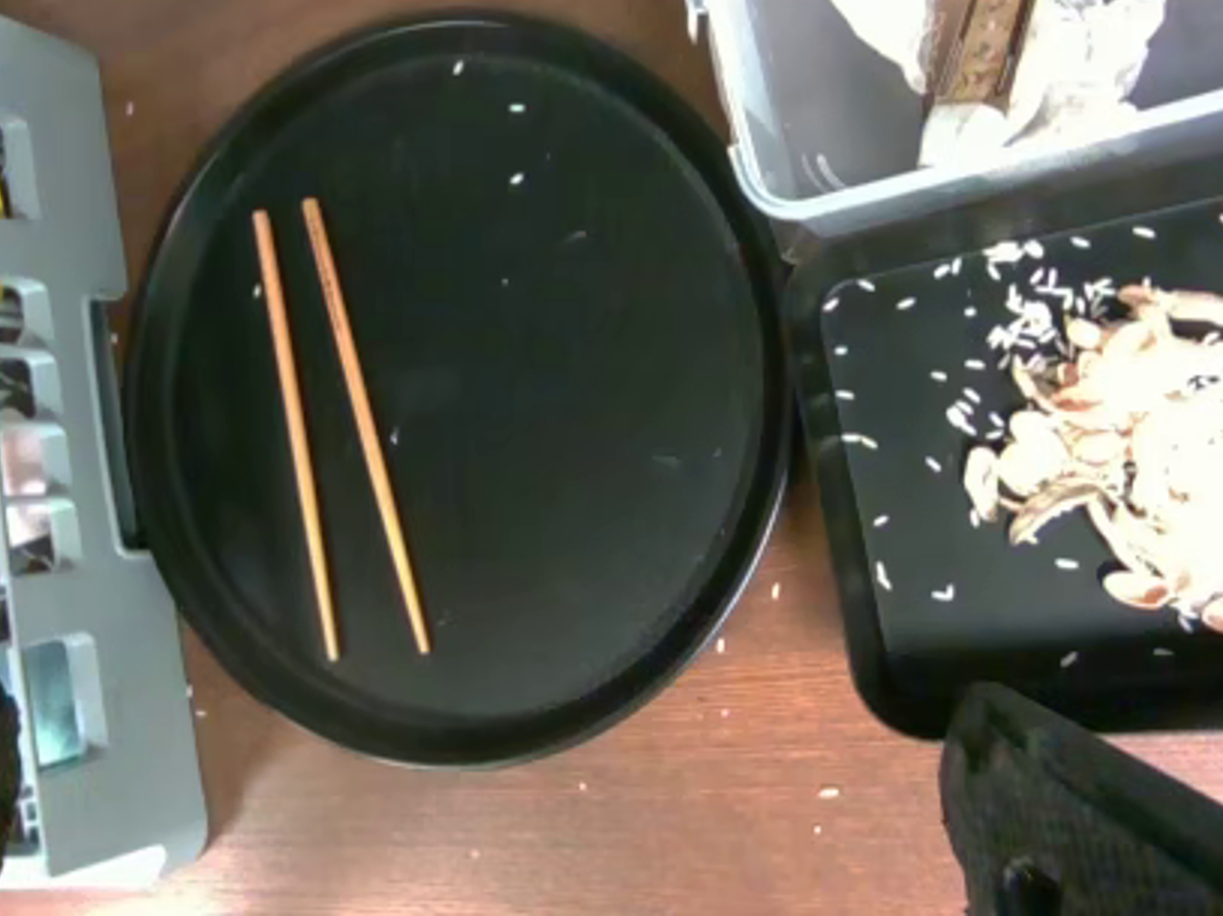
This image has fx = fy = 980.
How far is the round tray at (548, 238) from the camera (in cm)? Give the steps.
Actual size ≈ 35.6 cm
Opposite edges: (458, 16), (458, 764)
Apparent size = 764 - 16 = 748 px
Depth = focal length * actual size / apparent size = 980 * 35.6 / 748 = 46.6 cm
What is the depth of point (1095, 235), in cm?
36.5
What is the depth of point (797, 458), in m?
0.409
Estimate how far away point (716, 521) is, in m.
0.418
